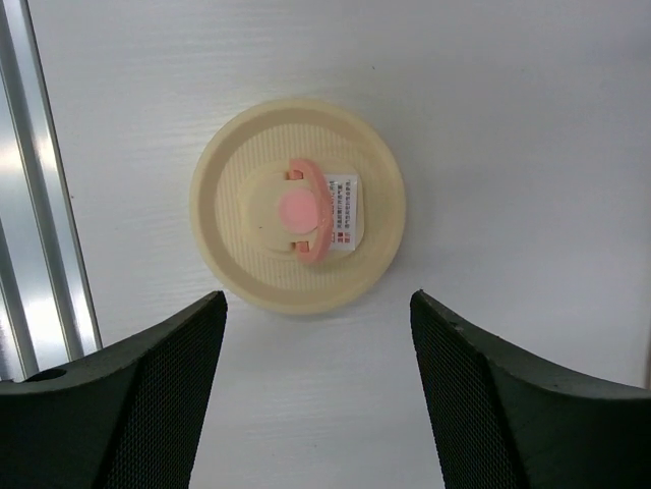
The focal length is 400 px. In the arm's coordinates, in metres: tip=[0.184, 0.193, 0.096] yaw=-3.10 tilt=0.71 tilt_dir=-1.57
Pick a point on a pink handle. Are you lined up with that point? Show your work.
Pink handle: pixel (301, 168)
Where the gripper would land, going straight down: (312, 265)
Offset right in the image: about -0.006 m
Offset up in the image: about 0.050 m
Image right, in the arm's axes = (cos(yaw), sin(yaw)) = (cos(-3.10), sin(-3.10)) = (-0.999, -0.042)
Image up, in the arm's axes = (-sin(yaw), cos(yaw)) = (0.042, -0.999)
Move = offset right * image right + offset up * image up = -0.006 * (-0.999, -0.042) + 0.050 * (0.042, -0.999) = (0.008, -0.050) m
Goal = tip + move = (0.184, 0.193) + (0.008, -0.050) = (0.192, 0.143) m
Distance to move = sqrt(0.008^2 + (-0.050)^2) = 0.051 m
Lined up (within 0.02 m)? 0.051 >= 0.02, so no
